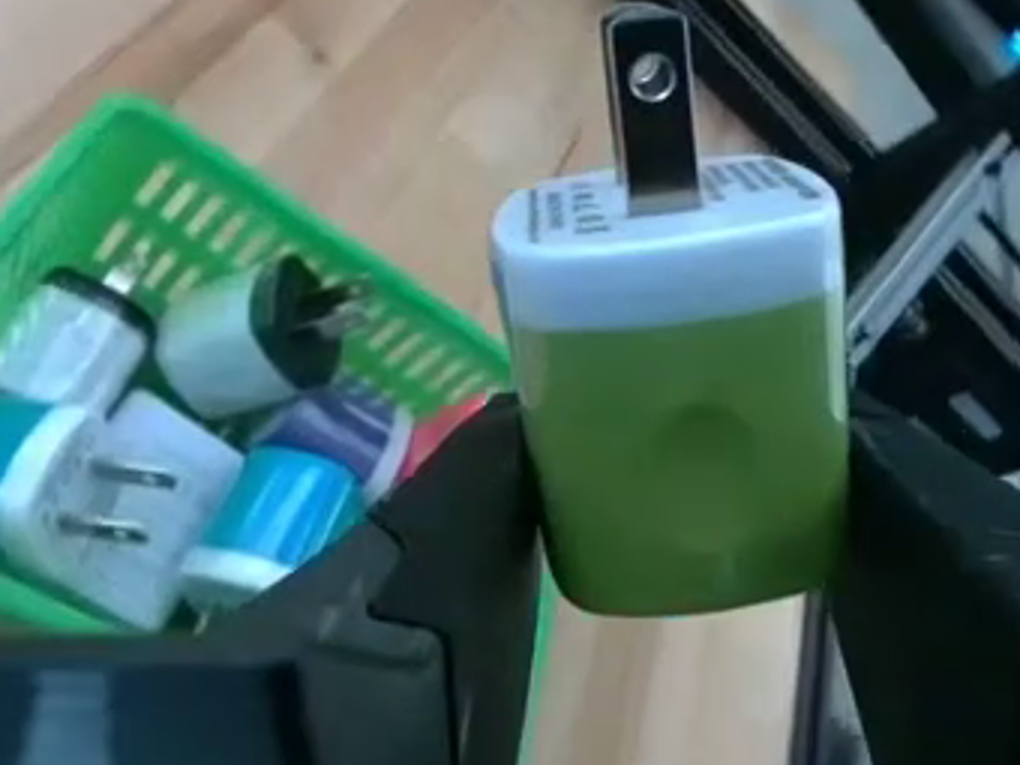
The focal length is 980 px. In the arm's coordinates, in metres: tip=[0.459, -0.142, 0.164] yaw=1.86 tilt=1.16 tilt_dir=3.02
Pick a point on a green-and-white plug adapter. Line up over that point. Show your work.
Green-and-white plug adapter: pixel (673, 385)
Spot straight below the gripper: (101, 706)
Error right in the image ≈ -0.022 m (measured in the arm's xy plane; from this camera angle, the point appears right of the landing spot)
Error up in the image ≈ -0.011 m (measured in the arm's xy plane; from this camera angle, the point appears above the landing spot)
Image right, in the arm's axes = (cos(yaw), sin(yaw)) = (cos(1.86), sin(1.86)) = (-0.285, 0.958)
Image up, in the arm's axes = (-sin(yaw), cos(yaw)) = (-0.958, -0.285)
Move = error right * image right + error up * image up = -0.022 * (-0.285, 0.958) + (-0.011) * (-0.958, -0.285) = (0.017, -0.018) m
Target = tip + move = (0.459, -0.142) + (0.017, -0.018) = (0.476, -0.160) m
Length of the move = sqrt(0.017^2 + (-0.018)^2) = 0.025 m
Lined up before moving (within 0.02 m)? 0.025 >= 0.02, so no
